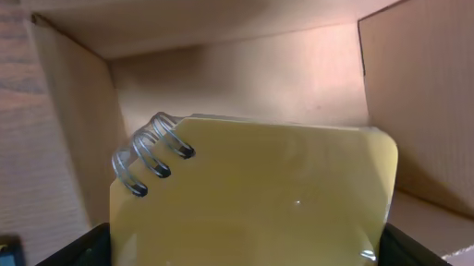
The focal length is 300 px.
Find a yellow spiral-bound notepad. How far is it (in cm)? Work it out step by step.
Location: (255, 226)
Endpoints: (111, 207), (387, 210)
Apparent size = sqrt((387 - 111)**2 + (210 - 207)**2) = 276 px
Real size ~ 7.8 cm
Depth = focal length * real size / apparent size = 300 * 7.8 / 276 = 8.5 cm
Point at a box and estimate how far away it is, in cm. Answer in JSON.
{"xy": [335, 46], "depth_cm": 22.8}
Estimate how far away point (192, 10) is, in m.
0.127
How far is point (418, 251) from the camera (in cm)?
7.3
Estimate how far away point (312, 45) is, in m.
0.224
